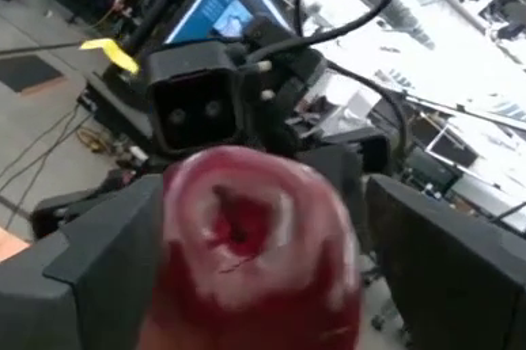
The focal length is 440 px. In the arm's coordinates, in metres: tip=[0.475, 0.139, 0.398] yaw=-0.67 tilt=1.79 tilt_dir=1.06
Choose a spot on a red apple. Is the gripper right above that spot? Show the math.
Red apple: at (258, 293)
Going straight down, the gripper lands at: (222, 254)
Gap right in the image ≈ 0.012 m
Gap up in the image ≈ -0.004 m
Image right, in the arm's axes = (cos(yaw), sin(yaw)) = (cos(-0.67), sin(-0.67)) = (0.784, -0.621)
Image up, in the arm's axes = (-sin(yaw), cos(yaw)) = (0.621, 0.784)
Move = gap right × image right + gap up × image up = 0.012 × (0.784, -0.621) + (-0.004) × (0.621, 0.784) = (0.007, -0.011) m
Target = tip + move = (0.475, 0.139) + (0.007, -0.011) = (0.482, 0.128) m
Length of the move = √(0.007² + (-0.011)²) = 0.013 m
Lined up (within 0.02 m)? 0.013 < 0.02, so yes
